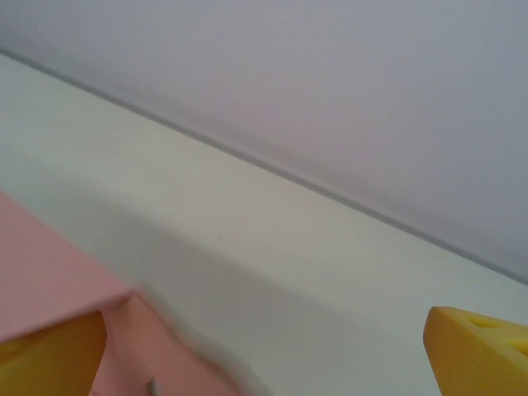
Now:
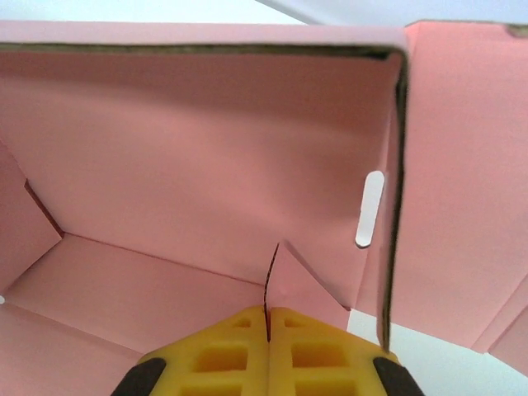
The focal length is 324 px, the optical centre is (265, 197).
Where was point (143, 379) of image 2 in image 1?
on the gripper
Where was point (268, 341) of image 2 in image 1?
on the gripper
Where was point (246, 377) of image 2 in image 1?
on the gripper
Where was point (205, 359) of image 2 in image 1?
on the gripper
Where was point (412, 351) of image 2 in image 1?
out of view
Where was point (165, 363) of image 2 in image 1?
on the gripper
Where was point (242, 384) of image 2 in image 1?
on the gripper
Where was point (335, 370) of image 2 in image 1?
on the gripper
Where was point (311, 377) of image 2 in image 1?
on the gripper
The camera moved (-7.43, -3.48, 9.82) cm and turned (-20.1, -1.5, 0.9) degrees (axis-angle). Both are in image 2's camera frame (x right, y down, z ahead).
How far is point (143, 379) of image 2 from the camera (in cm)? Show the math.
Match in image 1: it moves with the camera, so can't triangulate
Depth by eye ≈ 5.7 cm
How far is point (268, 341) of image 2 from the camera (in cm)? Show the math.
Match in image 1: it moves with the camera, so can't triangulate
Depth by eye ≈ 7.1 cm
